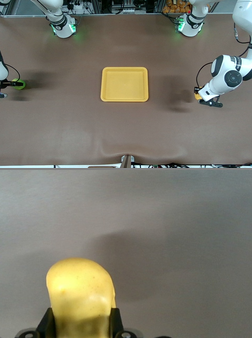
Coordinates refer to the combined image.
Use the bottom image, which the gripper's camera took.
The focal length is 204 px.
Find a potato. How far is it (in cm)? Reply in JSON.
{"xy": [79, 306], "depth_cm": 13.9}
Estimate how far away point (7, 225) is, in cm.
23.6
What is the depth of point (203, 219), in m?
0.23
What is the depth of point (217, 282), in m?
0.24
